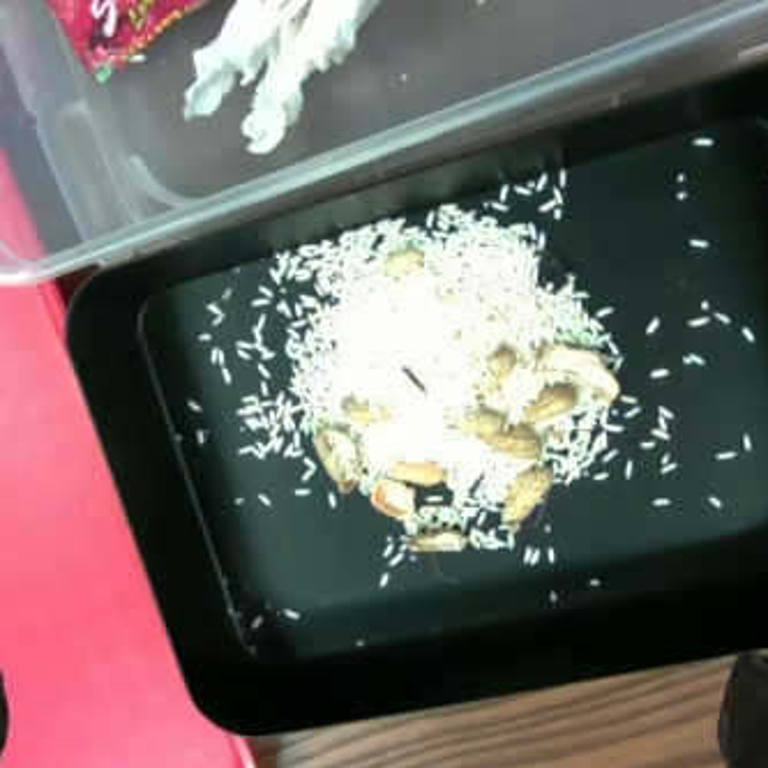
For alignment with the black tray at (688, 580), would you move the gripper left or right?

right

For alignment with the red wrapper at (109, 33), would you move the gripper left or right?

left

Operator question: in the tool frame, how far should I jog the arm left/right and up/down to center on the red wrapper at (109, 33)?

left 9.1 cm; up 8.4 cm

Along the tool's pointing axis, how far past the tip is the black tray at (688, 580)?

16.5 cm

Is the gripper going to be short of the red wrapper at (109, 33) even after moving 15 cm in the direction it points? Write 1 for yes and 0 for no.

1

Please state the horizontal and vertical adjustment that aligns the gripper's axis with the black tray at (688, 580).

right 12.6 cm; down 10.8 cm

